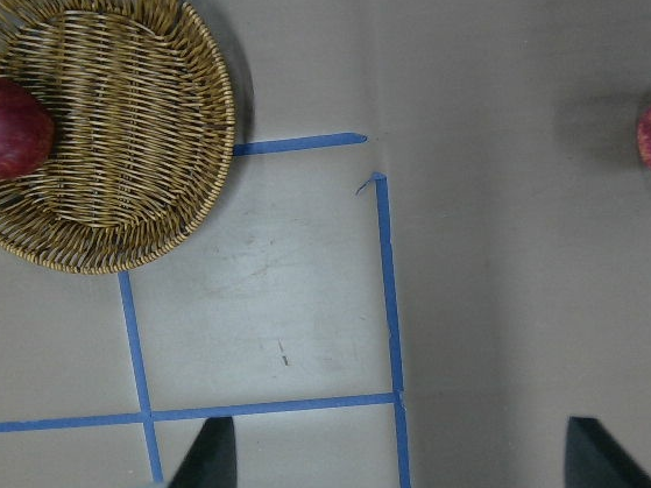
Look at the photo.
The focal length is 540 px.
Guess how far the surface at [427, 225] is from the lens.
46.7 centimeters.
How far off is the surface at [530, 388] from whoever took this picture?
I'd estimate 48.1 centimeters.
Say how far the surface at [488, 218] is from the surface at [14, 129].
They're about 38.0 centimeters apart.
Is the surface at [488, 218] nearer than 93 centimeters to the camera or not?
Yes
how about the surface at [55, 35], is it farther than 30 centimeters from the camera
Yes
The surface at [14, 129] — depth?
That's 40.8 centimeters.
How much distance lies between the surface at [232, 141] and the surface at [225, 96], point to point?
I'd say 3.5 centimeters.
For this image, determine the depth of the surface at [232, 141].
Roughly 43.2 centimeters.
